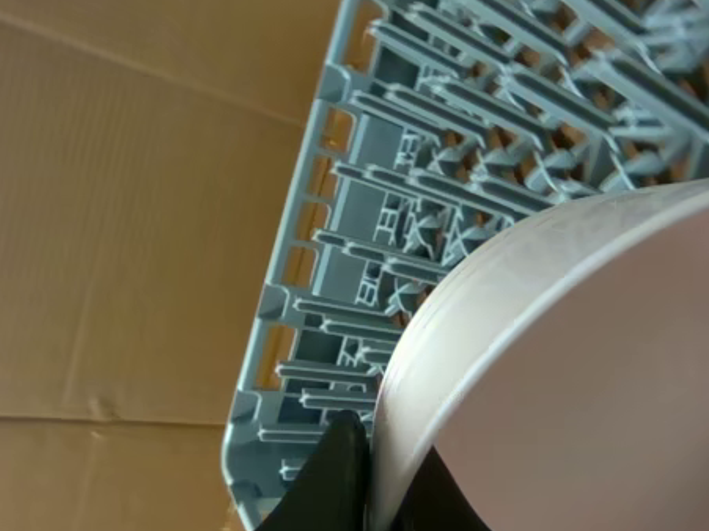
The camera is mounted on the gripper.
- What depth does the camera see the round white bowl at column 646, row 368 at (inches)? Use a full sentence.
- The range from the camera to the round white bowl at column 646, row 368 is 4.5 inches.
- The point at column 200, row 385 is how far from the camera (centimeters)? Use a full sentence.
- Looking through the camera, the point at column 200, row 385 is about 61.5 centimeters away.
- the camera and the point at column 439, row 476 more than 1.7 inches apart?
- Yes
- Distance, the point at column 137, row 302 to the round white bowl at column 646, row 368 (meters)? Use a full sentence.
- distance from the point at column 137, row 302 to the round white bowl at column 646, row 368 is roughly 0.541 meters
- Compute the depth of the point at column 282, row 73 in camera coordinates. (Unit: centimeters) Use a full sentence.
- The point at column 282, row 73 appears at a camera distance of 57.6 centimeters.
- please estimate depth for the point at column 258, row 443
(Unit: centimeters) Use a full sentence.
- In camera coordinates, the point at column 258, row 443 has a depth of 45.2 centimeters.
